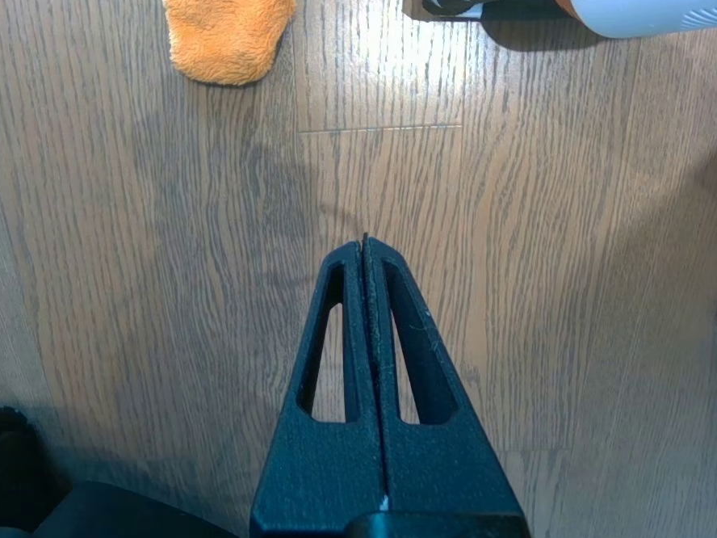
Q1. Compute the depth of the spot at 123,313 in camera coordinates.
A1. 44.6 centimeters.

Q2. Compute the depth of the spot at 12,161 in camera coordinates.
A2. 39.4 centimeters.

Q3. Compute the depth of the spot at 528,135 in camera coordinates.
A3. 42.4 centimeters.

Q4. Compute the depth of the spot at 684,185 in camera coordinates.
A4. 44.9 centimeters.

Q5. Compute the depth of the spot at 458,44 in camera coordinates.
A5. 39.6 centimeters.

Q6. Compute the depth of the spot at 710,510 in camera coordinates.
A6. 57.5 centimeters.

